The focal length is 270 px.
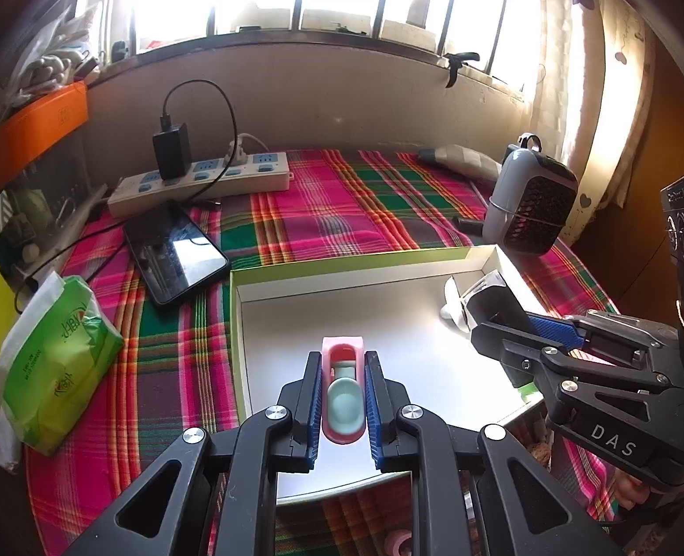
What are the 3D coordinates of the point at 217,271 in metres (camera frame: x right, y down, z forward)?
(-0.104, -0.006, 0.210)

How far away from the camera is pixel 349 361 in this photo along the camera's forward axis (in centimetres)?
11.2

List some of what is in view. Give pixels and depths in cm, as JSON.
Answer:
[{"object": "small pink clip", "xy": [343, 388], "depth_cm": 10.2}, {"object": "shallow green-edged box", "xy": [356, 259], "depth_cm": 20.0}]

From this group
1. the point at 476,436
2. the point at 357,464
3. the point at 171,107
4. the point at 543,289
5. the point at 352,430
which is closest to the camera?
the point at 476,436

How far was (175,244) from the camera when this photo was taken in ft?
0.739

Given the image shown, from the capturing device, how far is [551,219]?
0.246 m

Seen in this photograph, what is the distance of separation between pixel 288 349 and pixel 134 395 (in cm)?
12.2

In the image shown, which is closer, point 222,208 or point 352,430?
point 352,430

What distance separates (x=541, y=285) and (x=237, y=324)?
1.078ft

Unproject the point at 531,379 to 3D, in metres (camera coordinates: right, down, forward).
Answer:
(0.103, 0.053, 0.112)

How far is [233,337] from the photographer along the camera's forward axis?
0.474ft

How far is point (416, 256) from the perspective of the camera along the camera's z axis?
0.711ft

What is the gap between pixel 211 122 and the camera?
362 mm

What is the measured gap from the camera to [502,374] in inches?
7.13

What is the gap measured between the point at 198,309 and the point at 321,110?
1.299ft

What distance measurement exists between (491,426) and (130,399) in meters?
0.209

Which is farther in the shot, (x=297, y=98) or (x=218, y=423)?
(x=297, y=98)

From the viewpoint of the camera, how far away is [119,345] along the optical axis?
151 millimetres
